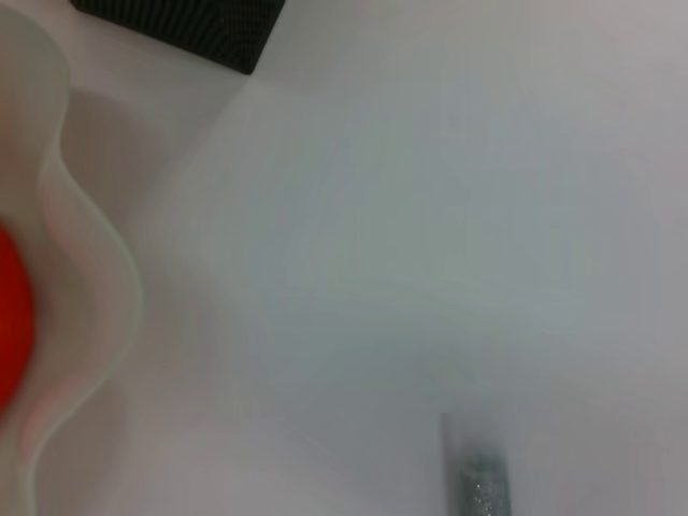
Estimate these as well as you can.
Tell me the distance from the viewpoint to the surface at (x=311, y=240). Use centimetres. Just the number. 21.2
In this photo, does the surface at (x=84, y=423) lie less than 10 cm from the point the shot was taken from? No
What's the camera's distance to the surface at (x=196, y=176)? Use centimetres. Just the number. 22.0
For this image, determine the depth of the surface at (x=536, y=448). Use centimetres. Just the number. 19.5
I want to know how far the surface at (x=442, y=134) is from the camera. Use centimetres. Just the number. 21.4
For this image, is the surface at (x=268, y=282) less than 12 cm away from the camera? No
From where this photo was taken, how far away is the surface at (x=461, y=126)? Use centimetres. Just the number. 21.4
What's the distance between the surface at (x=536, y=448) and the surface at (x=461, y=126)? Use centimetres. Just the number. 10.3
